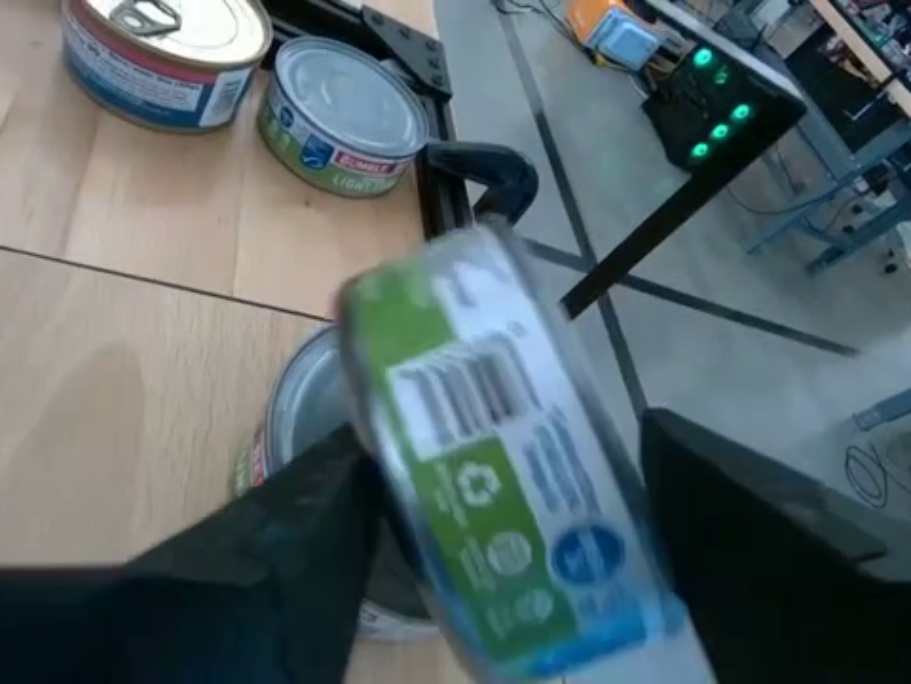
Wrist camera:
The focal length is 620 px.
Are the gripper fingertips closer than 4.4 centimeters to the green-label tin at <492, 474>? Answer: yes
